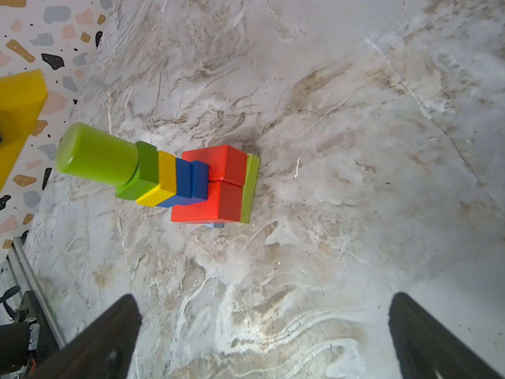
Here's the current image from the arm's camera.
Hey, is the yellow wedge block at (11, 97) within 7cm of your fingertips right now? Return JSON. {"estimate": false}
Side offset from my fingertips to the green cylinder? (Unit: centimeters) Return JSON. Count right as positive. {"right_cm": -9.8}
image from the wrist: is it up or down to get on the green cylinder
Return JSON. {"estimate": "up"}
